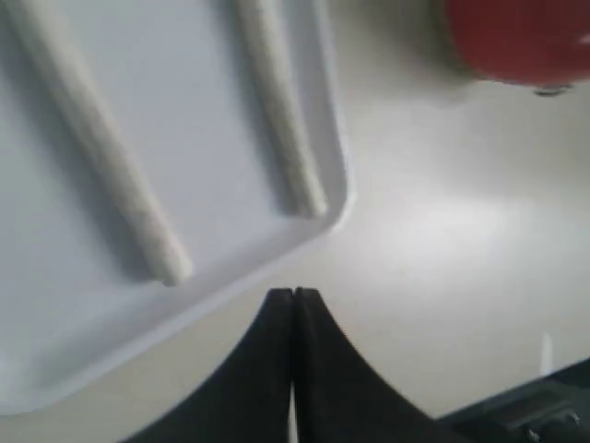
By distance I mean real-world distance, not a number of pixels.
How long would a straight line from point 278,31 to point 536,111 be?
26.1 centimetres
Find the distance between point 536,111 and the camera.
38.4 centimetres
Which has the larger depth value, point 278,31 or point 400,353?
point 400,353
